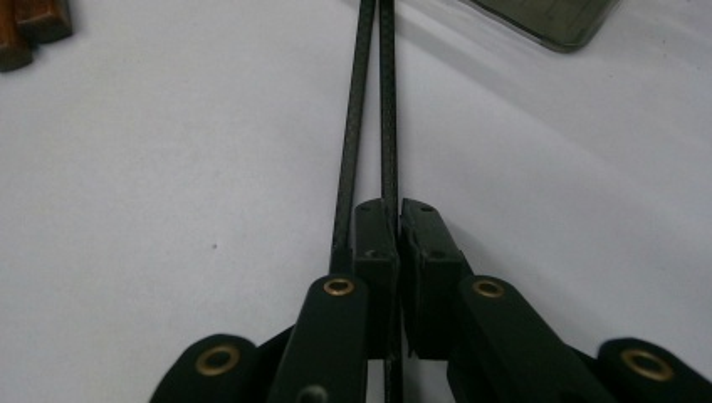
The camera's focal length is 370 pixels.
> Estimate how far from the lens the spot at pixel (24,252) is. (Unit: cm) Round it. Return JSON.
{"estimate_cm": 12}
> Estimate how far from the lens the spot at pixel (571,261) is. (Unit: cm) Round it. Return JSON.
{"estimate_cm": 11}
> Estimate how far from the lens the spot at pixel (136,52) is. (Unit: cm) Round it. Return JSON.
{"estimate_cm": 15}
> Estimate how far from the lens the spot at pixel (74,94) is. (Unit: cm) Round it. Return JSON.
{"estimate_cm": 14}
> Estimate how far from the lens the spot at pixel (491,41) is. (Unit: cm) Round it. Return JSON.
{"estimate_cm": 14}
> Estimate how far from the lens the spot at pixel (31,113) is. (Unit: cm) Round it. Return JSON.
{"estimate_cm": 14}
